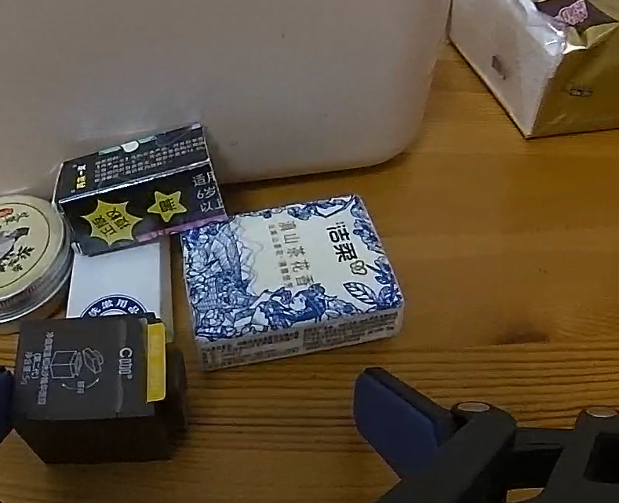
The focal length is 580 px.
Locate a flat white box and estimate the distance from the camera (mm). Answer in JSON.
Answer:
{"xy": [119, 287], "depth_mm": 176}

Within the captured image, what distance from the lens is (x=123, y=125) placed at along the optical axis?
18.1cm

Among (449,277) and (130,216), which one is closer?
(130,216)

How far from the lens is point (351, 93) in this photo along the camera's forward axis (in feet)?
0.639

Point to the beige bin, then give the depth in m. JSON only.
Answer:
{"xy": [81, 40], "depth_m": 0.151}

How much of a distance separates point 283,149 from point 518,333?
10.5 cm

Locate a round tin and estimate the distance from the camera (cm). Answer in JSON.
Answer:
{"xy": [1, 259], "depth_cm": 17.3}

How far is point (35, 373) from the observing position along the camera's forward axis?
13.5cm

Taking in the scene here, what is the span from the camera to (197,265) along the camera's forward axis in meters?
0.176

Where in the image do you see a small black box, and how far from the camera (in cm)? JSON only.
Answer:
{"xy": [88, 378], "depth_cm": 13.5}

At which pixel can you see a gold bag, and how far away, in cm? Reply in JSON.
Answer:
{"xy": [614, 40], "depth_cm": 22.3}

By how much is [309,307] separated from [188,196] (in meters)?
0.050

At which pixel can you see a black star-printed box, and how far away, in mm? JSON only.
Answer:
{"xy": [139, 198], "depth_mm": 173}

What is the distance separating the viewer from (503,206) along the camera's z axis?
9.11 inches

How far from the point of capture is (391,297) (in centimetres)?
17.3

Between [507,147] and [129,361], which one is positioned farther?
[507,147]

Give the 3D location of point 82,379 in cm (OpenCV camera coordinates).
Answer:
(-5.5, 3.2, 13.5)

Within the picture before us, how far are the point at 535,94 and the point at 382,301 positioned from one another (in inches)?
5.46

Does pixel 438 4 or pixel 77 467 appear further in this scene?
pixel 438 4

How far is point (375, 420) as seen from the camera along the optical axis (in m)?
0.128

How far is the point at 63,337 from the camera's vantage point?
0.142 metres

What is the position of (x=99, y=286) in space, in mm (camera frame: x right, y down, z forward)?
(-66, 11, 176)

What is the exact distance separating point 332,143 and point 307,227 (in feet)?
0.137
